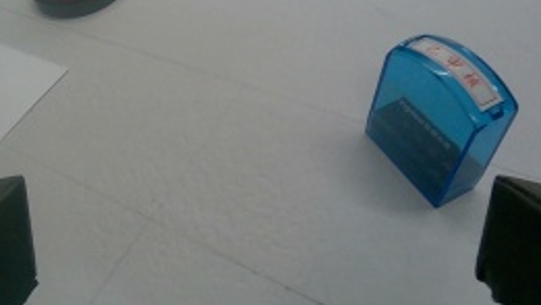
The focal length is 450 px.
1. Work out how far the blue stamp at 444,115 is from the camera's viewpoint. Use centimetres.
16.2 centimetres.
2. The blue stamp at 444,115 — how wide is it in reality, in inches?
2.2 inches.
